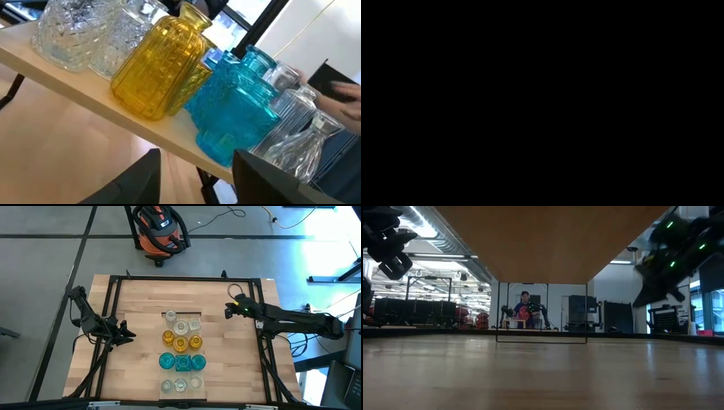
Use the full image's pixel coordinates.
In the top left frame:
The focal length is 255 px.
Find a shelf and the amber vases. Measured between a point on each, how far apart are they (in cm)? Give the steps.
Shelf: pixel (77, 76), depth ≈ 23.9 cm
Amber vases: pixel (158, 68), depth ≈ 24.6 cm
Offset across the image ≈ 7.7 cm
Depth offset = 24.6 - 23.9 = 0.7 cm
Straight-line distance = sqrt(offset across the image^2 + depth offset^2) = sqrt(7.7^2 + 0.7^2) = 7.7 cm
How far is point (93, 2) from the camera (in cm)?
21.9
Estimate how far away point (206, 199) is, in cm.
51.8
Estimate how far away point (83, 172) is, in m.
0.37
